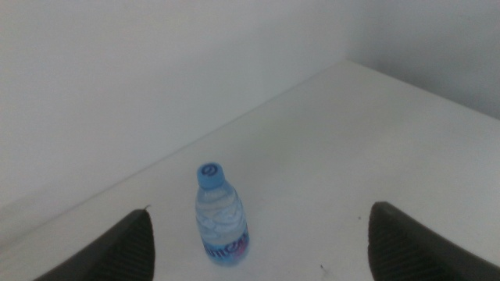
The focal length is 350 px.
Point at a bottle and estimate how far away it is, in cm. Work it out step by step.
Pixel: (223, 229)
Opposite edges: (197, 218), (243, 209)
Apparent size = sqrt((243 - 197)**2 + (218 - 209)**2) = 47 px
Real size ~ 6.0 cm
Distance = focal length * real size / apparent size = 350 * 6.0 / 47 = 44.7 cm
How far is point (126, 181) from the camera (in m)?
0.68
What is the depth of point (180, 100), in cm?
66.3
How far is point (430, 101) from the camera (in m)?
0.74
